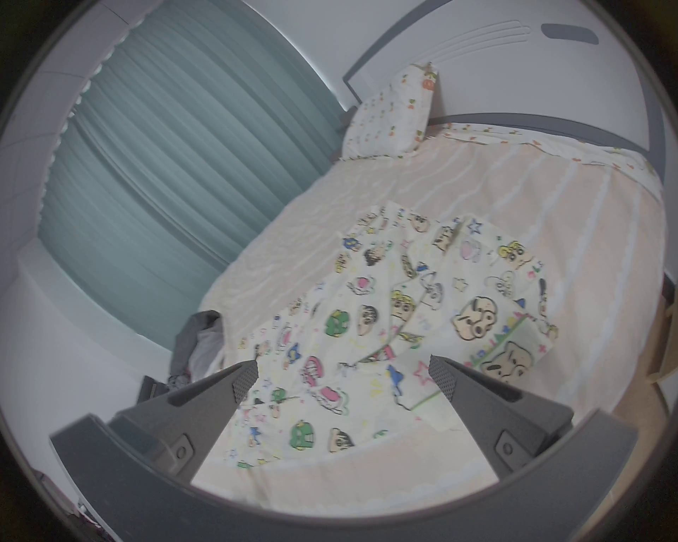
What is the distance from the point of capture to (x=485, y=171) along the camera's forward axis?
29.7 centimetres

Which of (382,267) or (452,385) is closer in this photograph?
(452,385)

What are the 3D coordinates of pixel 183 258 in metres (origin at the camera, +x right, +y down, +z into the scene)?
(-1.415, -0.119, 1.346)

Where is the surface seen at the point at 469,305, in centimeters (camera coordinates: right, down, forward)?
(14.3, 3.7, 17.2)

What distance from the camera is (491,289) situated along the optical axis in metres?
0.173

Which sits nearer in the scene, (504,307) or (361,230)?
(504,307)

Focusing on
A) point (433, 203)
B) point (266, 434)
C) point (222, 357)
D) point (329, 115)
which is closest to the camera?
point (266, 434)

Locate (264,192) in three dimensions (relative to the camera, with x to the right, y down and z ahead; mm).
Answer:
(-617, -654, 1386)

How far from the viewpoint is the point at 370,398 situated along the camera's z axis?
0.200 meters

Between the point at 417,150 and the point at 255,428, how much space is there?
0.880 metres

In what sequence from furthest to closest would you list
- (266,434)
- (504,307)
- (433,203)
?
(433,203) → (266,434) → (504,307)

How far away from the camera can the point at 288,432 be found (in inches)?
8.90

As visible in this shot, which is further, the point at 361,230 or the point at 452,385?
the point at 361,230

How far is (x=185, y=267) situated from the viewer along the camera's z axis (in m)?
1.392

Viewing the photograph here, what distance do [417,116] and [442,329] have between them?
69.8 centimetres

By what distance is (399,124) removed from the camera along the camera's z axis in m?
0.531

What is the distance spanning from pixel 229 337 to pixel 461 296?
67.5cm

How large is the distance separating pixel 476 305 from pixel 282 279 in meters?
0.506

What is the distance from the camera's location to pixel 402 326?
0.238m

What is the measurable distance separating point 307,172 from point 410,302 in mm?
1519

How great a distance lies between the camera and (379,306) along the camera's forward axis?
0.913 feet

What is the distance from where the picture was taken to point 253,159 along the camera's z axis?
1222 millimetres

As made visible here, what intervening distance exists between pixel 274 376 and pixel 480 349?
1.154ft
